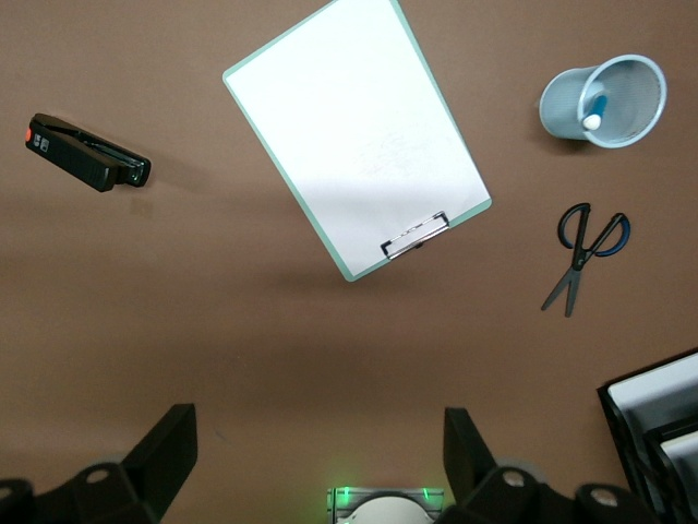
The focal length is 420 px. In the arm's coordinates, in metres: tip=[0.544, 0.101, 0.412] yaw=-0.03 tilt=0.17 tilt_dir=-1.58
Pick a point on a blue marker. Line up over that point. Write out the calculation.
Blue marker: pixel (592, 120)
Spot straight below the gripper: (338, 222)
Error right in the image ≈ 0.257 m
Error up in the image ≈ 0.121 m
Image right, in the arm's axes = (cos(yaw), sin(yaw)) = (cos(-0.03), sin(-0.03)) = (1.000, -0.030)
Image up, in the arm's axes = (-sin(yaw), cos(yaw)) = (0.030, 1.000)
Move = error right × image right + error up × image up = 0.257 × (1.000, -0.030) + 0.121 × (0.030, 1.000) = (0.261, 0.113) m
New position = tip + move = (0.544, 0.101) + (0.261, 0.113) = (0.805, 0.214) m
Distance to move = √(0.261² + 0.113²) = 0.284 m
Lined up before the move (within 0.02 m)? 0.284 ≥ 0.02, so no
